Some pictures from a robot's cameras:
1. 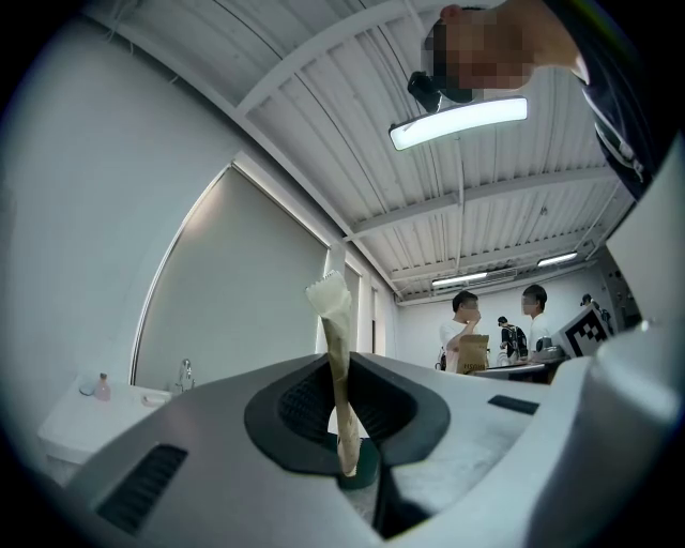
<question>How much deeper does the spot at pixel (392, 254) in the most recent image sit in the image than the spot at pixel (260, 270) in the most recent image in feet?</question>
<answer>Approximately 5.5 ft.</answer>
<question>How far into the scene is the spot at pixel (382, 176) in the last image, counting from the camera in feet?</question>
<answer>The spot at pixel (382, 176) in the last image sits about 5.4 ft away.</answer>
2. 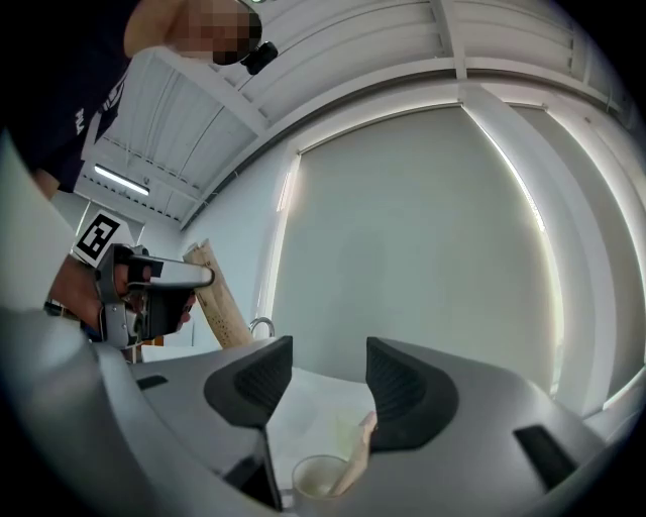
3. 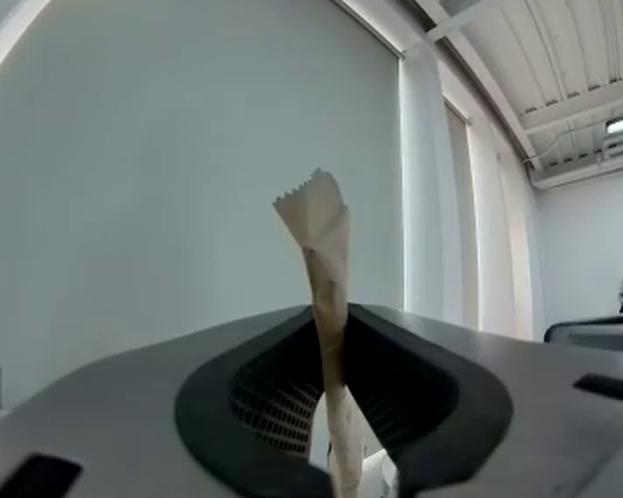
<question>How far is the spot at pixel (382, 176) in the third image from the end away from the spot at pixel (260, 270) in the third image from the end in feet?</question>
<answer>Approximately 5.3 ft.</answer>
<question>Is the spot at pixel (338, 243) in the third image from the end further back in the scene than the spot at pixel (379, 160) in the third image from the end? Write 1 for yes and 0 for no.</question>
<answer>1</answer>
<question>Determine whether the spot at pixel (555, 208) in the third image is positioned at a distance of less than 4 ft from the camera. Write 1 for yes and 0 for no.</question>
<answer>0</answer>
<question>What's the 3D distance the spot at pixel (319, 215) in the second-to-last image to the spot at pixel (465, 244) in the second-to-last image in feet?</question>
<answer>Close to 2.8 ft.</answer>
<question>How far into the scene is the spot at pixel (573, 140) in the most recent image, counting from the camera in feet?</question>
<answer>It's 7.3 ft away.</answer>
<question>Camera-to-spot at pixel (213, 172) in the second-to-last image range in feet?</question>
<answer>Roughly 6.2 ft.</answer>
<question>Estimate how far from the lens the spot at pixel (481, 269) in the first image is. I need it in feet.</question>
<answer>About 9.8 ft.</answer>
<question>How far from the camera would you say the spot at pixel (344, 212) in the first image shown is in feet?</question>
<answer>Roughly 7.1 ft from the viewpoint.</answer>
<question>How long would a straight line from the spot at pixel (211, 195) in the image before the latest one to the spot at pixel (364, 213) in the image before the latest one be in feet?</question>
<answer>Approximately 8.9 ft.</answer>
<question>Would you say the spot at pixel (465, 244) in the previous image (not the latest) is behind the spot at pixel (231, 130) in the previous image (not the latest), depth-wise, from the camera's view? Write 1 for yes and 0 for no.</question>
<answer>0</answer>
